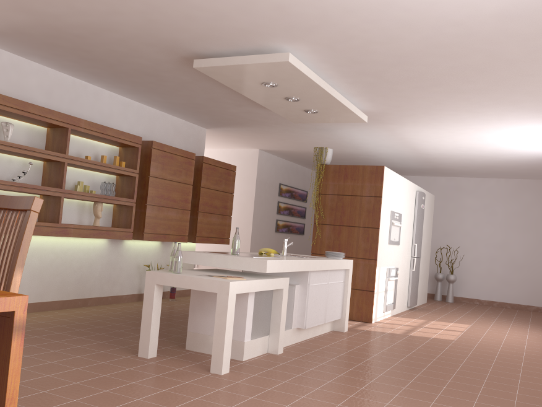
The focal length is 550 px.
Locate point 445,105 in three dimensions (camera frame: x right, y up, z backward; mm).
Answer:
(1810, 1022, -5707)

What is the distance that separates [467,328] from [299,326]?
3100 mm

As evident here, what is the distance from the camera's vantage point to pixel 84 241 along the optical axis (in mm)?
6187

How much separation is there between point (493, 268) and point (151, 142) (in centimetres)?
734

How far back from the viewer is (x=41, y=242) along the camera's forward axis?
18.6ft

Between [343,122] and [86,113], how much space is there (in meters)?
3.10

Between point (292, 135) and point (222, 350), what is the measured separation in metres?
4.86

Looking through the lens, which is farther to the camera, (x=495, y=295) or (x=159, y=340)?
(x=495, y=295)

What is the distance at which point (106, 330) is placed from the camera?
16.4 ft

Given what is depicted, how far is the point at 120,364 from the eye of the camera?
3.83 metres

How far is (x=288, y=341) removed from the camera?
16.4 feet

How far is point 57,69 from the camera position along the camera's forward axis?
567cm

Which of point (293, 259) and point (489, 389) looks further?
point (293, 259)

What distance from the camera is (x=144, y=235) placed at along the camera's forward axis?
21.4ft

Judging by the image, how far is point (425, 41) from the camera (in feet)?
13.2

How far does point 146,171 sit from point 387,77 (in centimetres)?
311

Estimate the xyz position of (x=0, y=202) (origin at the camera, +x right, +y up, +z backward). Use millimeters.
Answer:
(-1091, 5, -2222)

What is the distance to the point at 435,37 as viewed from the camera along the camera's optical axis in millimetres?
3928

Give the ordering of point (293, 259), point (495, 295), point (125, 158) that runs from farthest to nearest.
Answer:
point (495, 295), point (125, 158), point (293, 259)

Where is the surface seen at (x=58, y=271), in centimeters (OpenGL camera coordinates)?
(-227, -73, -587)

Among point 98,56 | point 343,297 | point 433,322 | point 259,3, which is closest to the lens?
point 259,3

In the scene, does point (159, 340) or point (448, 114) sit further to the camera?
point (448, 114)

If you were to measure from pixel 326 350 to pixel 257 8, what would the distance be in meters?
2.96
